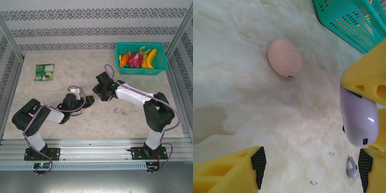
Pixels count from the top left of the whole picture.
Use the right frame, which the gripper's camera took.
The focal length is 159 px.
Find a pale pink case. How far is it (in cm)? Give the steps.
Position in the image: (284, 57)
Edge pixels: (274, 41), (295, 76)
Span in the image = √((295 - 274)² + (76 - 41)²) = 41 px
True span ≈ 4.9 cm
Distance from the camera = focal length × true span / span in the image = 159 × 4.9 / 41 = 19.0 cm
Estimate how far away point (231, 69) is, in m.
0.150
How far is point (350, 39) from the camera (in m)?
0.432
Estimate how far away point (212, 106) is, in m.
0.127
